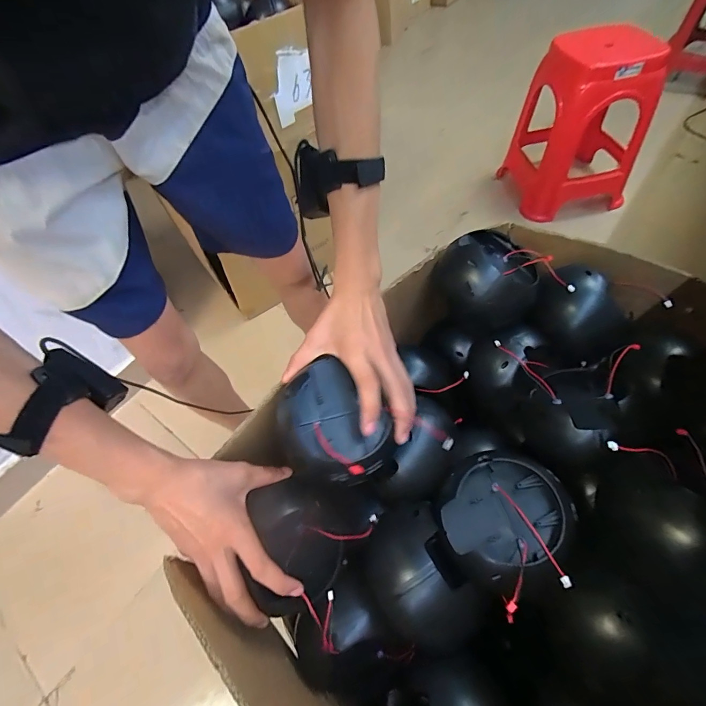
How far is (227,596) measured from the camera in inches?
13.39

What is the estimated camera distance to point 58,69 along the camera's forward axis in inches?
14.16

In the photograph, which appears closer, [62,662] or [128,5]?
[128,5]

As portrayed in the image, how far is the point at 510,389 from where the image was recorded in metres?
0.51

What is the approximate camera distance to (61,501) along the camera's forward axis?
37.90 inches

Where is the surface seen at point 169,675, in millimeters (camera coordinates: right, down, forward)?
(-372, 653, 773)

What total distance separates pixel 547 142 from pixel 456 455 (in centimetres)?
126.0

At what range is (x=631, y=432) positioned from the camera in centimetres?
38.3

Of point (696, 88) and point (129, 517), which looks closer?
point (129, 517)

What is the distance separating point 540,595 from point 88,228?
62.8cm

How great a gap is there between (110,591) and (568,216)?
1.97m

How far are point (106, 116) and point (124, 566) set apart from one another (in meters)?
0.95

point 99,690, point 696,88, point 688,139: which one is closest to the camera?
point 99,690

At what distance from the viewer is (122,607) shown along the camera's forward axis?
2.797 ft

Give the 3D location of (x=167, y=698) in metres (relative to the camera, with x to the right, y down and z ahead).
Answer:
(-0.363, 0.677, 0.749)

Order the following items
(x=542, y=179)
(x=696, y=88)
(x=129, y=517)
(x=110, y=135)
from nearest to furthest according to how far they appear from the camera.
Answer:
(x=110, y=135) → (x=129, y=517) → (x=542, y=179) → (x=696, y=88)

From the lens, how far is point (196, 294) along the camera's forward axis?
1.27 meters

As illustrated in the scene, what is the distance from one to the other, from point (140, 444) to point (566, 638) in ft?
1.48

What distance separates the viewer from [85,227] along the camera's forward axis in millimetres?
409

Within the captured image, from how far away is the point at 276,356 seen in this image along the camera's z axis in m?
1.29

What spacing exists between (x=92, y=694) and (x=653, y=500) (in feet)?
3.41

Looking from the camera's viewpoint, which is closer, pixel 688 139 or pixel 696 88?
pixel 688 139

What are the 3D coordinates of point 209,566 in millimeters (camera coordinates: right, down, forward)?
(-131, 195, 348)
